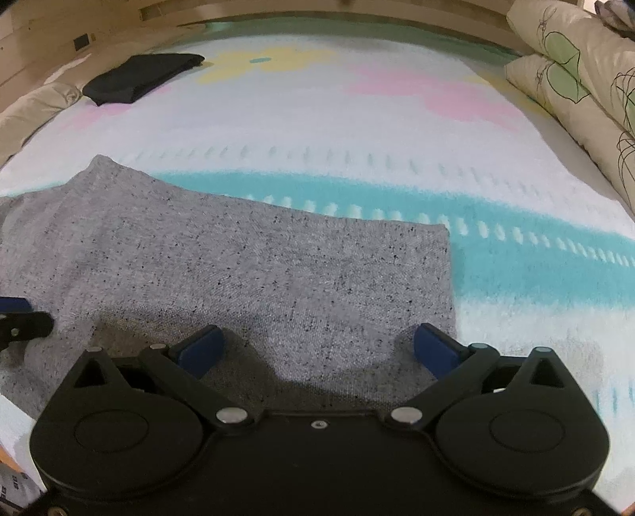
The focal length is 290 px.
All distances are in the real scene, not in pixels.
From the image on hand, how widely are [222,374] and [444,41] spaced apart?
119.3cm

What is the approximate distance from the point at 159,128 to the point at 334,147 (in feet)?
0.826

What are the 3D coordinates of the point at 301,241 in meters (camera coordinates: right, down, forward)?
(-0.012, -0.012, 0.181)

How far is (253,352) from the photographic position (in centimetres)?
14.1

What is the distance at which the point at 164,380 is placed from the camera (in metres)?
0.067

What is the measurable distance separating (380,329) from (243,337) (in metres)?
0.069

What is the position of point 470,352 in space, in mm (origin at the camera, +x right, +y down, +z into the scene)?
(51, 31, 90)

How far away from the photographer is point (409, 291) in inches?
5.93

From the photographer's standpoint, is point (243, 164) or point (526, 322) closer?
point (526, 322)

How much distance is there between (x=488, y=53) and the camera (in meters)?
0.790

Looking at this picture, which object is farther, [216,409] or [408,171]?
[408,171]

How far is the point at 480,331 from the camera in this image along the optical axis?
161mm

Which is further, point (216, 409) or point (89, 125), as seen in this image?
point (89, 125)

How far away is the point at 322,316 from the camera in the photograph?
154mm

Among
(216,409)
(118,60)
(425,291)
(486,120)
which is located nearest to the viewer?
(216,409)

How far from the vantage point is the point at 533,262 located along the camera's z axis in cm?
19.7

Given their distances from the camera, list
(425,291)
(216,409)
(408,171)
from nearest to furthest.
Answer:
(216,409) → (425,291) → (408,171)

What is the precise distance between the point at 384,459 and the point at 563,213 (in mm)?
328

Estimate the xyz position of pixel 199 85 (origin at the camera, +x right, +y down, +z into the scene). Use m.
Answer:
(-0.223, -0.320, 0.444)

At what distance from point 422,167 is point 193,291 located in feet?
0.758

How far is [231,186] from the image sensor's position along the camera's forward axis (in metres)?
0.249

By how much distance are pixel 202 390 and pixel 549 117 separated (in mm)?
702

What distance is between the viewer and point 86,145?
13.30 inches
